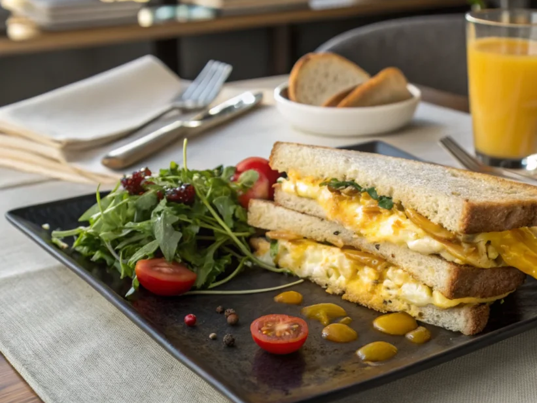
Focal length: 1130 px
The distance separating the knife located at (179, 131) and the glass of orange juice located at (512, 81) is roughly 26.7 cm.
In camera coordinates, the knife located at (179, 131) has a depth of 90.2 cm.
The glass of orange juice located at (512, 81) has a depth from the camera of 83.1 cm.
